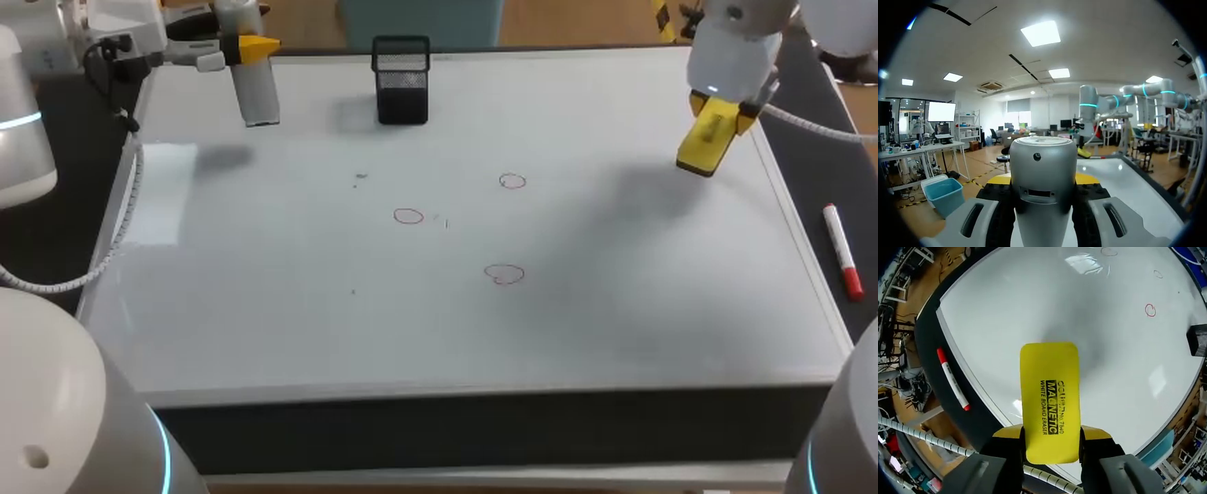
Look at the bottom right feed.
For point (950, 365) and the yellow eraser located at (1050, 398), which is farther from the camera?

Point (950, 365) is the farther one.

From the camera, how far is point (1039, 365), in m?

About 0.091 metres.

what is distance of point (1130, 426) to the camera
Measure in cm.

I'd estimate 18.6 centimetres.

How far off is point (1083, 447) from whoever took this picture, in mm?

Roughly 67 millimetres.

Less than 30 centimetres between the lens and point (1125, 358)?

Yes

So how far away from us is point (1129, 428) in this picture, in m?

Depth: 0.187 metres.

